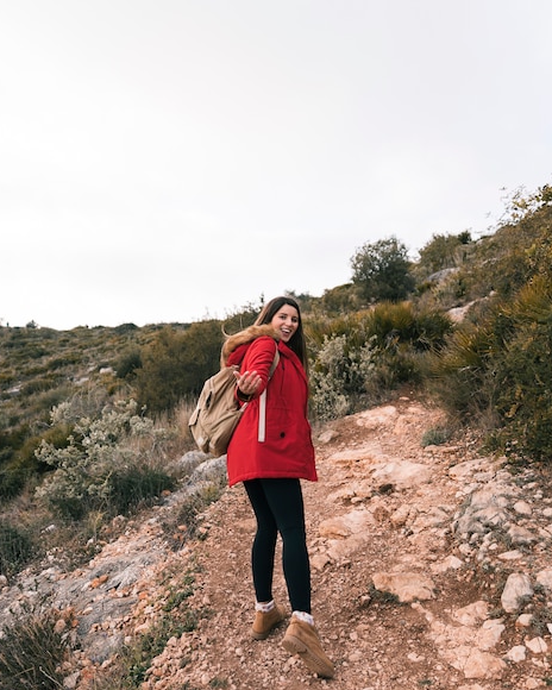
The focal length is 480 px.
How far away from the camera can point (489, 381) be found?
470cm

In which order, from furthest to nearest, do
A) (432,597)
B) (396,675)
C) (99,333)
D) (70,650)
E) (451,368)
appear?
(99,333) > (451,368) > (70,650) > (432,597) > (396,675)

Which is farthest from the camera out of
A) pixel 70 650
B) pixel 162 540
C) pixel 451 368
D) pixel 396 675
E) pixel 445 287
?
pixel 445 287

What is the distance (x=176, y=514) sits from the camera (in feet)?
15.6

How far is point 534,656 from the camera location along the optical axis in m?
2.17

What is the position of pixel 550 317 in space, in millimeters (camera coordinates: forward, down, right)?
(3328, -194, 1910)

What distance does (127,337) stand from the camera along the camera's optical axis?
2635 centimetres

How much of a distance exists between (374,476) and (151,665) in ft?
8.16

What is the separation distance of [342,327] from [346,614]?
5.61m

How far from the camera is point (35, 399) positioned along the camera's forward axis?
1570 cm

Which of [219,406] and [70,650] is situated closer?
[219,406]

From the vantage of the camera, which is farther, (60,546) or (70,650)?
(60,546)

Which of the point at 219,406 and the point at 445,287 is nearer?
the point at 219,406

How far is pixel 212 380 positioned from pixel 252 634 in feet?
5.01

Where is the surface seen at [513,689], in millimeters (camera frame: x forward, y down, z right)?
(2061, 1459, 1006)

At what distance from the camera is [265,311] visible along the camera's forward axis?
2755 millimetres

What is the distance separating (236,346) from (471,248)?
50.9 feet

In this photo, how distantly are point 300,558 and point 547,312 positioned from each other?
2528 millimetres

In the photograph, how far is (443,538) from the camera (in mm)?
3274

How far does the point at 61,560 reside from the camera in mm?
4770

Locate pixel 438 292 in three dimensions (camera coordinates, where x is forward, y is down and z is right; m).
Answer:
(11.82, -1.31, 4.01)

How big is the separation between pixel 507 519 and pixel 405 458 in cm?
176

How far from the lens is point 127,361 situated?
15.2 m
